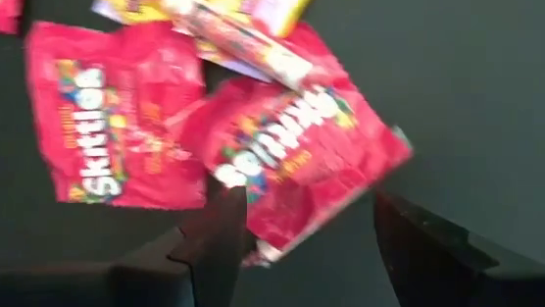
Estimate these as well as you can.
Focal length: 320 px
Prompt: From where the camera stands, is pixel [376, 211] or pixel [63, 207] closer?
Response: Pixel [376, 211] sits closer.

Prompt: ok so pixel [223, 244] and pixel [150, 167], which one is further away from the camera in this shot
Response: pixel [150, 167]

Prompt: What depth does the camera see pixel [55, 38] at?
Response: 13.9 cm, roughly.

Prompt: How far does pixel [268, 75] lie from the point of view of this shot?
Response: 12.5 cm from the camera.

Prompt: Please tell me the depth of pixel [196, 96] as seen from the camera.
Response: Around 13.6 cm.

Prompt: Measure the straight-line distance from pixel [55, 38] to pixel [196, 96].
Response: Roughly 6.7 cm.

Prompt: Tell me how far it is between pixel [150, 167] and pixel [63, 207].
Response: Close to 5.2 cm.

